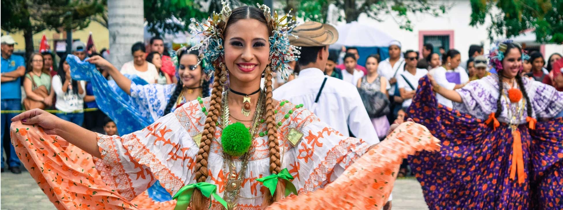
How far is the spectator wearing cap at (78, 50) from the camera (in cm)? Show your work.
Edges: (80, 40), (80, 60)
Real size: about 32.5 cm
Size in the image = 60 - 40 = 20 px
Focal length: about 660 px
Distance = focal length * real size / size in the image = 660 * 32.5 / 20 = 1072.5 cm
